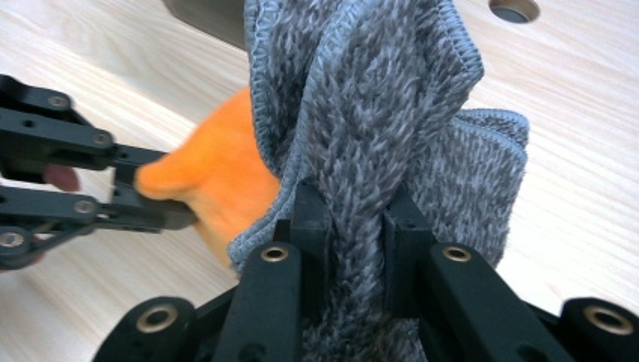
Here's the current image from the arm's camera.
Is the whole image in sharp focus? No, some parts are blurry
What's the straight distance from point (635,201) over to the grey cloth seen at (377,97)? Close to 10.5 inches.
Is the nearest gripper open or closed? Partly closed, gripping fabric
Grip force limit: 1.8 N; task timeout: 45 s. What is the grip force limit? 1.8 N
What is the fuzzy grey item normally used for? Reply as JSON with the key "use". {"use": "wiping and drying surfaces"}
